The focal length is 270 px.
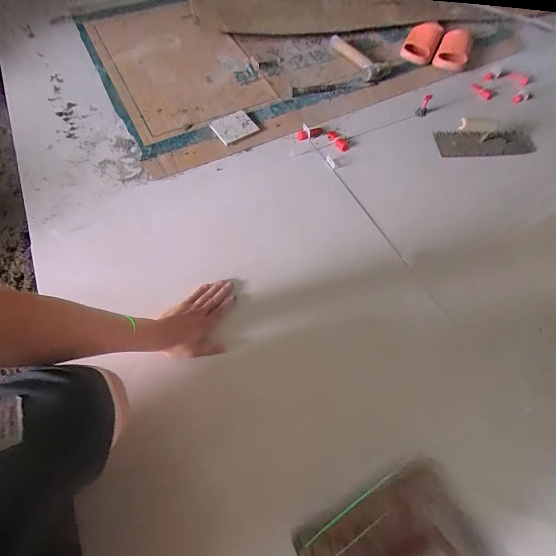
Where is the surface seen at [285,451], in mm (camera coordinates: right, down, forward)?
(16, 345, 544)

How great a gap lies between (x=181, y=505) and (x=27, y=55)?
1.342 meters

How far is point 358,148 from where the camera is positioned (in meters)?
0.792

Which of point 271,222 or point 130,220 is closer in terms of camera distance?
point 130,220

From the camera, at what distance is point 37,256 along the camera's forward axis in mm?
624

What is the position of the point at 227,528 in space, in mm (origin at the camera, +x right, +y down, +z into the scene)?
(-89, 443, 487)

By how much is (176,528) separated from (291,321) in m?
0.410

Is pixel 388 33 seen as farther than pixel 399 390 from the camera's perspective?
Yes

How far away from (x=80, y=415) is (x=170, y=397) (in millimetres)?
178

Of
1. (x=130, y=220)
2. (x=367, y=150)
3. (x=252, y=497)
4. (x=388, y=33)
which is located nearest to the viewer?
(x=252, y=497)

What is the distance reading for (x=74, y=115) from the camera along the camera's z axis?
0.766 m

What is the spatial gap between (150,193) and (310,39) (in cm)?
94.0

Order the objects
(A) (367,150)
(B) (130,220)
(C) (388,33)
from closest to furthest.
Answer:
1. (B) (130,220)
2. (A) (367,150)
3. (C) (388,33)

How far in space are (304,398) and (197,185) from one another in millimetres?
572

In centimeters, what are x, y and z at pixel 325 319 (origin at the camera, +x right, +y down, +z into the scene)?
(9.5, 8.2, 54.6)

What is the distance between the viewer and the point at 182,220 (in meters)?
0.715

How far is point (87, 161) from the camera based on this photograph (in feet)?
2.325

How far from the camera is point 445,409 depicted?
20.78 inches

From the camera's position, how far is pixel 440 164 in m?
0.815

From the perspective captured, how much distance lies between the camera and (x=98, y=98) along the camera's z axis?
31.58 inches

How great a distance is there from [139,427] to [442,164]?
1.015 m

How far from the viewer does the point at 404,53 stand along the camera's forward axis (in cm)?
107.9

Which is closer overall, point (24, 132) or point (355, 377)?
point (355, 377)
